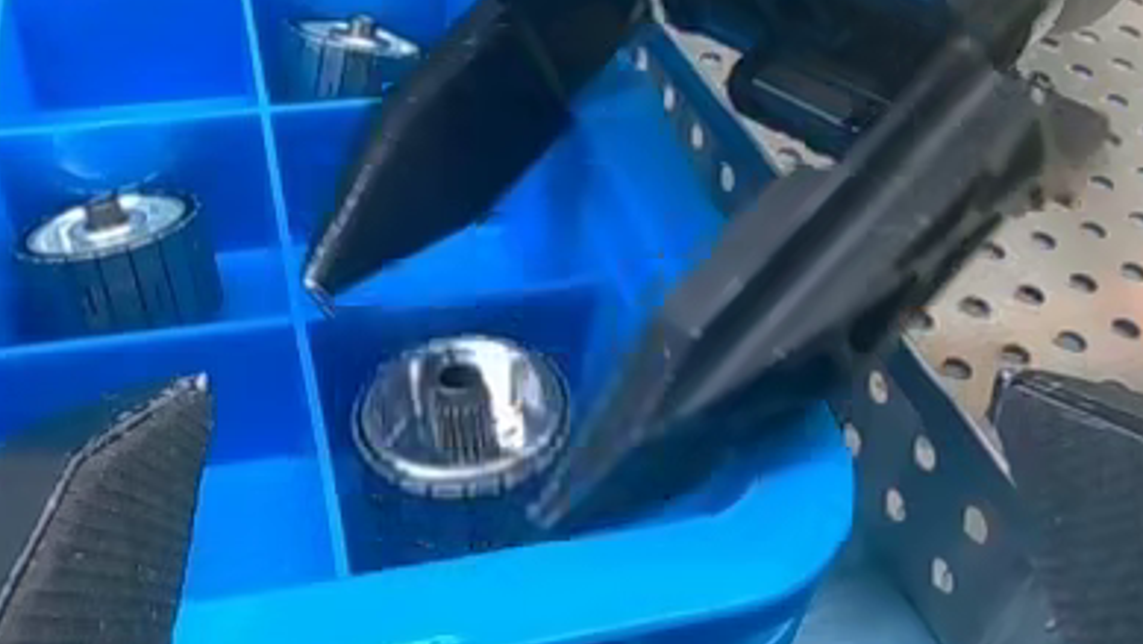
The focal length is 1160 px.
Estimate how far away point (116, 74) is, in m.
0.264
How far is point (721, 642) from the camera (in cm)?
13.6
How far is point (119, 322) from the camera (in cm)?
20.5
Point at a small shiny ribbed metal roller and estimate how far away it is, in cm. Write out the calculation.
Pixel: (119, 260)
Edge pixels: (22, 274), (212, 249)
Size in pixels = √((212 − 22)² + (274 − 249)²) = 192 px
Actual size ≈ 3.4 cm
Distance = focal length × actual size ÷ size in pixels = 1160 × 3.4 ÷ 192 = 20.5 cm
